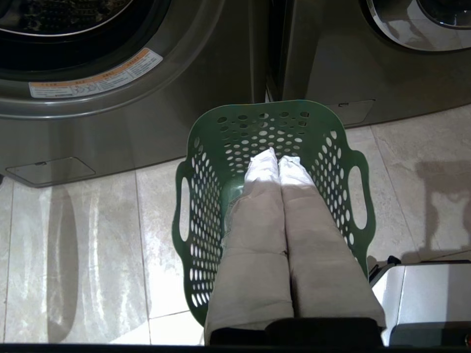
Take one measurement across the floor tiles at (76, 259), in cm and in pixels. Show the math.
True size ≈ 32.2 cm
Opposite edges: (9, 265), (140, 255)
Size in pixels = √((140 - 9)² + (265 - 255)²) = 131 px
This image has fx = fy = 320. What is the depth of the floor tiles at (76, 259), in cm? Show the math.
Distance = focal length × true size / size in pixels = 320 × 32.2 / 131 = 78.7 cm
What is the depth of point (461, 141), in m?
0.86
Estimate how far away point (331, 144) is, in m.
0.59
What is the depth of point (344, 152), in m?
0.54
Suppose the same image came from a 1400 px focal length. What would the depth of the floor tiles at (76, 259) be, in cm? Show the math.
Distance = focal length × true size / size in pixels = 1400 × 32.2 / 131 = 344.1 cm
